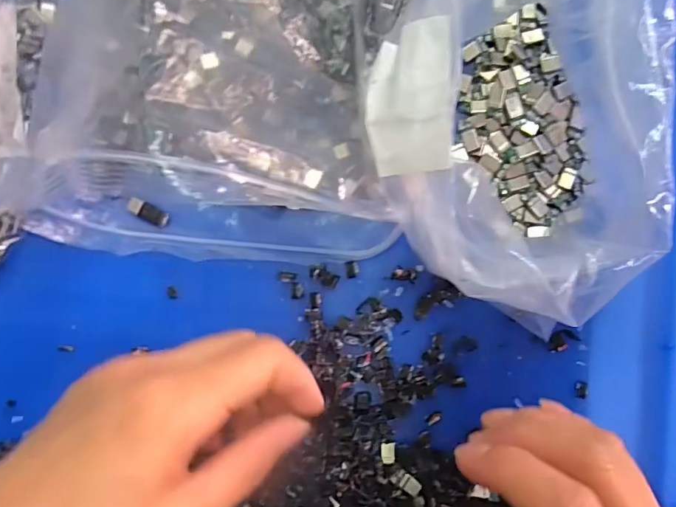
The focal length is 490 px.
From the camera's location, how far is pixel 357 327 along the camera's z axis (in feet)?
0.846

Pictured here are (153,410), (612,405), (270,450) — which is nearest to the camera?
(153,410)

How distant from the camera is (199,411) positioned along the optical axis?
0.545 ft

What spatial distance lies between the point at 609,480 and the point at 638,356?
80 mm

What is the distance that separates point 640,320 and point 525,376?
7.0cm

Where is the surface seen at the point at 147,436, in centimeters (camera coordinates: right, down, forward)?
(-5.6, 5.6, 15.7)

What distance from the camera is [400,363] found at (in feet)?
0.836

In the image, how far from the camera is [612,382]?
218 millimetres

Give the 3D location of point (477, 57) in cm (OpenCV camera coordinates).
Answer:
(7.7, -10.6, 25.8)

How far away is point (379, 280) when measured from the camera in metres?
0.262

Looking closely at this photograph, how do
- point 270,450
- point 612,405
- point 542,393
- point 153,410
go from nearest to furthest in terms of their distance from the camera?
point 153,410 → point 270,450 → point 612,405 → point 542,393

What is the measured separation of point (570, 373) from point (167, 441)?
197 mm

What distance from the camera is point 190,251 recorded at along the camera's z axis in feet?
0.892

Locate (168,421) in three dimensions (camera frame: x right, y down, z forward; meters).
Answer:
(-0.051, 0.052, 0.160)

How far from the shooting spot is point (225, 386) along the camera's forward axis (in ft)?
0.565

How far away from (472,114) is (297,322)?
145 mm

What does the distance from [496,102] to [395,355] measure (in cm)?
14.3

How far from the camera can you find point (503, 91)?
0.246 meters

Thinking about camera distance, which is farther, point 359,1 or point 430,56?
point 359,1

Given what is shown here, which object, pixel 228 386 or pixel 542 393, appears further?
pixel 542 393

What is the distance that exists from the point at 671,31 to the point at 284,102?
0.177 meters

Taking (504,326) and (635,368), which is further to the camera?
(504,326)

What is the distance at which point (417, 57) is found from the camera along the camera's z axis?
19.5 centimetres
